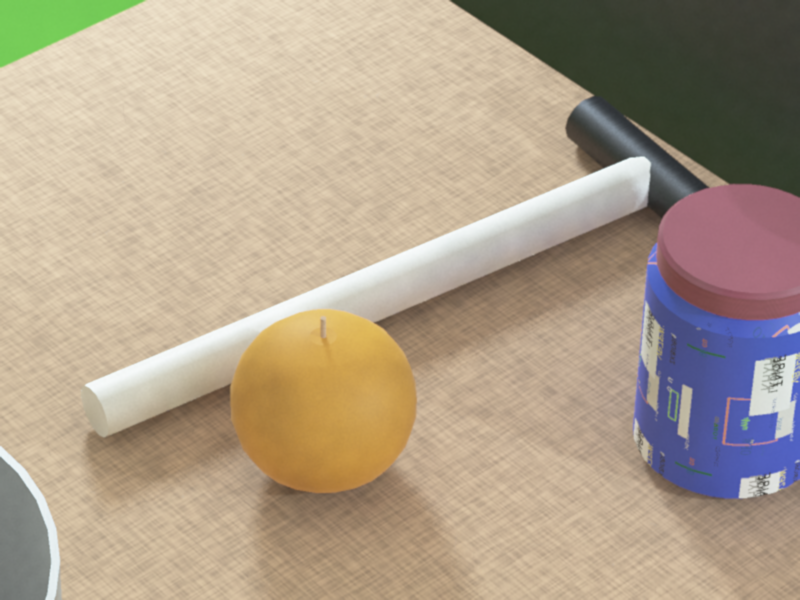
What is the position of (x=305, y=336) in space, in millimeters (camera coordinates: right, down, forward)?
(-40, 16, 1248)

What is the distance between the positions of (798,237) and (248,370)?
0.787 ft

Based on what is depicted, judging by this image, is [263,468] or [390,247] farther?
[390,247]

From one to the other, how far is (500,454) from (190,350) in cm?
14.6

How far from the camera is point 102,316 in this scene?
4.495ft

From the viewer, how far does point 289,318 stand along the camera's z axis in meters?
1.26

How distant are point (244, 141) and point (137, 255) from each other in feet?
0.34

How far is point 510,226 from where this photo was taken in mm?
1386

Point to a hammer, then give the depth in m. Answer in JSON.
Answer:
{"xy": [420, 267], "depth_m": 1.363}

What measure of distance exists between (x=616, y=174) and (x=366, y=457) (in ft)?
0.80

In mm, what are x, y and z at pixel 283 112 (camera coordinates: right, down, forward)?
(-59, -95, 1493)

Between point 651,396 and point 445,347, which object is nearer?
point 651,396

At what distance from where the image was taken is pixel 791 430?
4.125ft

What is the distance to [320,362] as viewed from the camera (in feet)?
4.06

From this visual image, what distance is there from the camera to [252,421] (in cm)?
124.6

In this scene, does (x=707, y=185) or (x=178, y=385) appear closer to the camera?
(x=178, y=385)

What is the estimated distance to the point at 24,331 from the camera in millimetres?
1361

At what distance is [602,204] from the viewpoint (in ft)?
4.62
